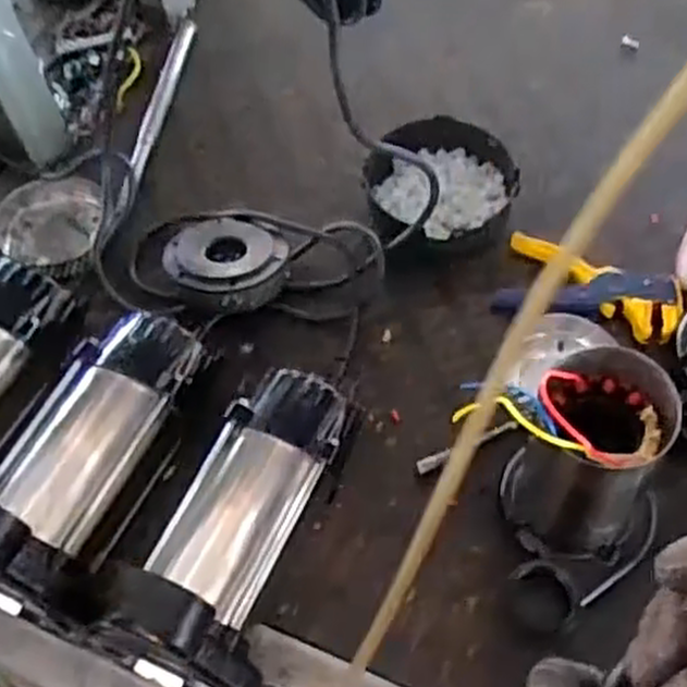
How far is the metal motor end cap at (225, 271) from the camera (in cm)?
78.8
